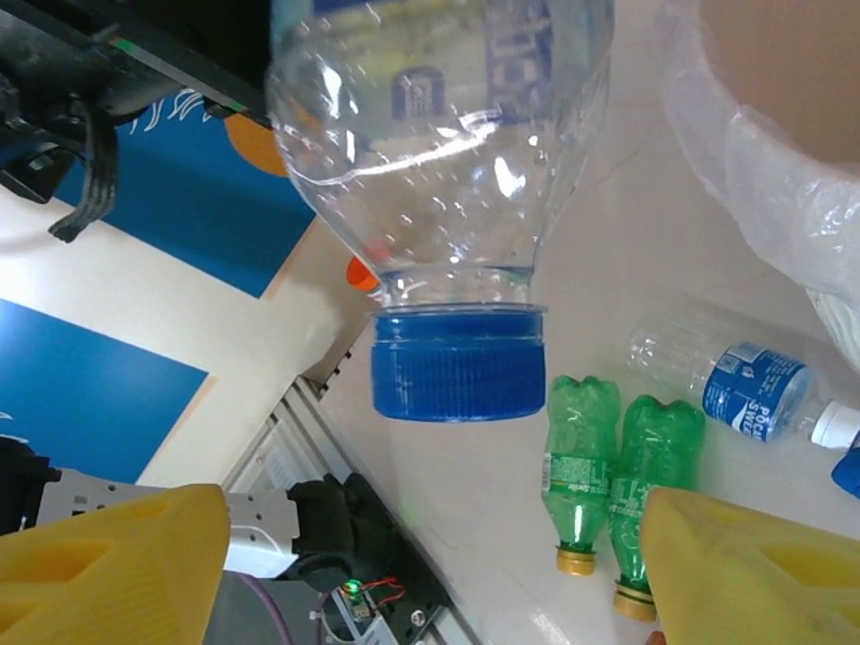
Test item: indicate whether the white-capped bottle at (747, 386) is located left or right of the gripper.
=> Right
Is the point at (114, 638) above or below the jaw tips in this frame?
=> Below
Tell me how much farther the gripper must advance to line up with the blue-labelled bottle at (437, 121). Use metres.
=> 0.016m
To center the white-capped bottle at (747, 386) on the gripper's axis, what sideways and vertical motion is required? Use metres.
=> 0.219m to the right and 0.131m down
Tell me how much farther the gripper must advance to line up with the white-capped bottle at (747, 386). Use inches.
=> 9.4in
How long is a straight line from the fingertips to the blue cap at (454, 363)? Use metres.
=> 0.029m
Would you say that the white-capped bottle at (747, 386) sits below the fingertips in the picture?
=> No
